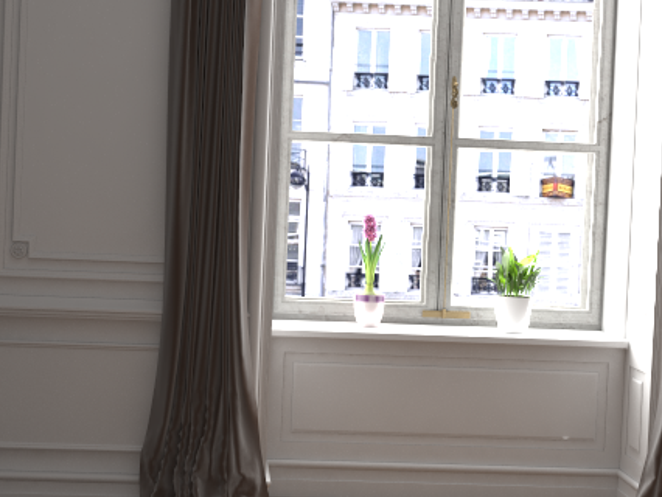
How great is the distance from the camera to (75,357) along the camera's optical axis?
5.18 metres

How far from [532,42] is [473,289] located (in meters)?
1.63

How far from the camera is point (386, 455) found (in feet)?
18.6

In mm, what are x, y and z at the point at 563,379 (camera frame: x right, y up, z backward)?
(958, -541, -5696)

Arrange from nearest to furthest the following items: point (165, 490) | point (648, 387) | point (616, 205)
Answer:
point (165, 490) → point (648, 387) → point (616, 205)

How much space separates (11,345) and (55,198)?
579mm

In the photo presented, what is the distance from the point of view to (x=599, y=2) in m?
6.09

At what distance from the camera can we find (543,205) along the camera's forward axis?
8.82 meters

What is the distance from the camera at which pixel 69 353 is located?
518 cm

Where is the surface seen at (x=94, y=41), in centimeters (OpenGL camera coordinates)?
(-89, 78, -514)

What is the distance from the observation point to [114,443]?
5216mm

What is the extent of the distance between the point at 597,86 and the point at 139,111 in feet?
6.99

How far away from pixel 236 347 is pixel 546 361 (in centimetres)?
136

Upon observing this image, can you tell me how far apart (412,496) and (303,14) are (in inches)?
156

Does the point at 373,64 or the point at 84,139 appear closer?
the point at 84,139

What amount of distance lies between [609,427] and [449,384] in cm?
69

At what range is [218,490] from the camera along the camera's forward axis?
506 centimetres

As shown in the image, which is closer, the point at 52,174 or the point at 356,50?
the point at 52,174

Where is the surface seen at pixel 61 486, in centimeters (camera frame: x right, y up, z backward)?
(-102, -90, -518)

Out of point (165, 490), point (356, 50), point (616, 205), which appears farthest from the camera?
point (356, 50)

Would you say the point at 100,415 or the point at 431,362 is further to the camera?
the point at 431,362

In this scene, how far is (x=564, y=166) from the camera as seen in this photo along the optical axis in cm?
880

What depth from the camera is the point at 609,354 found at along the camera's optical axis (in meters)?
5.70
